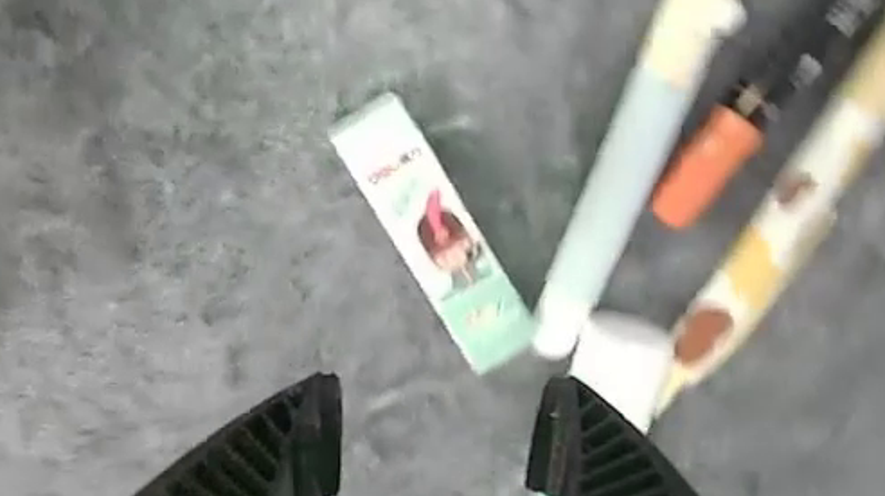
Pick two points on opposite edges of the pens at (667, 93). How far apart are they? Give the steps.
Real size: about 1.5 cm
Opposite edges: (628, 78), (691, 103)
Apparent size = sqrt((691 - 628)^2 + (103 - 78)^2) = 68 px
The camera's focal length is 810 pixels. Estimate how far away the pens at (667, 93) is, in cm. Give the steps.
Distance from the camera = focal length * real size / apparent size = 810 * 1.5 / 68 = 17.9 cm
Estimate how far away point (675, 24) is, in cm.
16.9
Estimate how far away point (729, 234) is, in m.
0.188
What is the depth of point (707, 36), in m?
0.171
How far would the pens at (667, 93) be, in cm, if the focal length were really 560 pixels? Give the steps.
Distance from the camera = focal length * real size / apparent size = 560 * 1.5 / 68 = 12.4 cm
